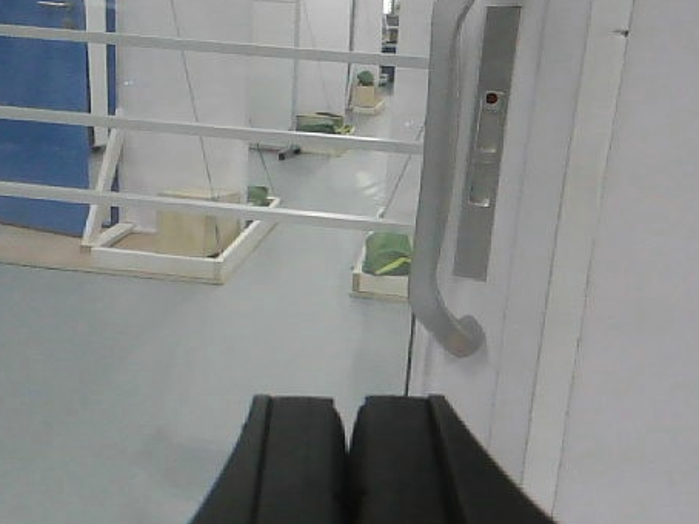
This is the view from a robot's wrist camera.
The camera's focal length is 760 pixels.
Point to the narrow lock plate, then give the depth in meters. [485, 133], 0.568 m
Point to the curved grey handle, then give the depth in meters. [450, 165], 0.544 m
